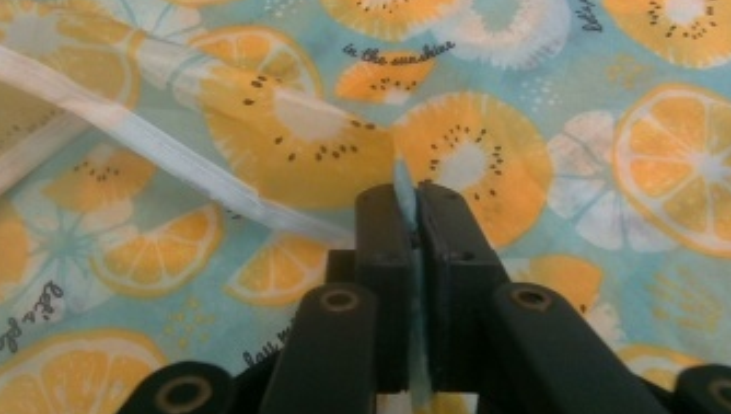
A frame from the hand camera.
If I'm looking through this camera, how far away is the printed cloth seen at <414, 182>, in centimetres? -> About 11.6 centimetres
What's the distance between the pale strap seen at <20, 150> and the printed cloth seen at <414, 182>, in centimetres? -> About 10.6 centimetres
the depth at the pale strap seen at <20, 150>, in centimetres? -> About 12.6 centimetres
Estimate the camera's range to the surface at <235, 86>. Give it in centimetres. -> About 11.2 centimetres
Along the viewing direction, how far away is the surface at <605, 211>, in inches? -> About 5.0 inches
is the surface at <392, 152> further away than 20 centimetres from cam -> No
